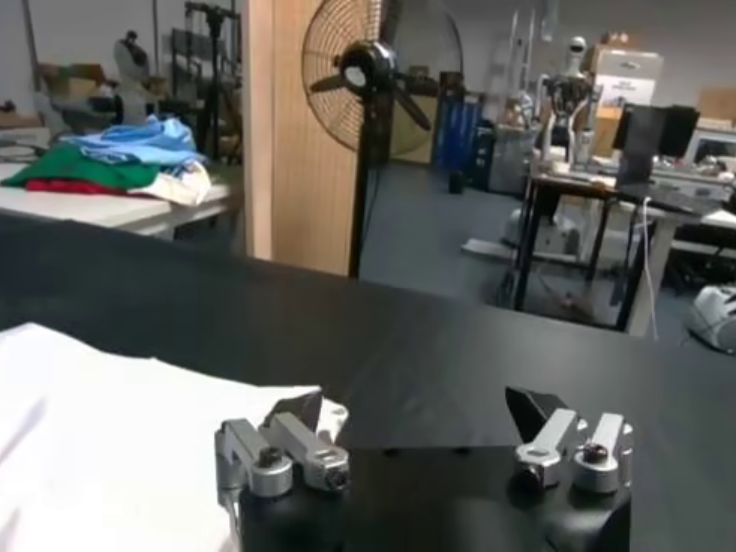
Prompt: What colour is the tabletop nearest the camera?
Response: The nearest tabletop is black.

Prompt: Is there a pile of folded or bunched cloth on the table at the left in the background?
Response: Yes, there is.

Prompt: The spot at pixel (99, 357) is how far from the shirt at (60, 434), in centimetres? Answer in JSON.
Response: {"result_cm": 10.0}

Prompt: Estimate how far from the lens the spot at pixel (652, 425) is. Use centimetres. Answer in JSON.
Response: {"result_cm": 40.0}

Prompt: What distance is the shirt at (60, 434) from the camera at, in centimetres? Answer in JSON.
Response: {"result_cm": 33.2}

Prompt: Is the spot at pixel (99, 357) further back in the scene than the spot at pixel (561, 35)? Answer in JSON.
Response: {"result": false}

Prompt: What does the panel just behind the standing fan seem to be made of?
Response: It seems to be made of wood or a wood-look material.

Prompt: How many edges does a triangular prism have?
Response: A triangular prism has nine edges.

